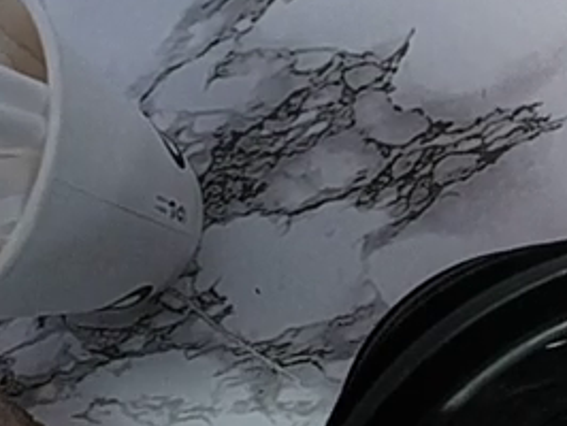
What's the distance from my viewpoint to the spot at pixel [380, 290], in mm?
223 millimeters
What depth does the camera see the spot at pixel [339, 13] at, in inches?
9.5 inches
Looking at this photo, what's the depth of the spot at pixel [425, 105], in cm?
22.8 centimeters
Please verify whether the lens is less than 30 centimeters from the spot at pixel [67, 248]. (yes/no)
yes
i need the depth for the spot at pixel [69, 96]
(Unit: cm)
14.3 centimeters
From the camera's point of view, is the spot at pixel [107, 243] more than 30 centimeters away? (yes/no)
no
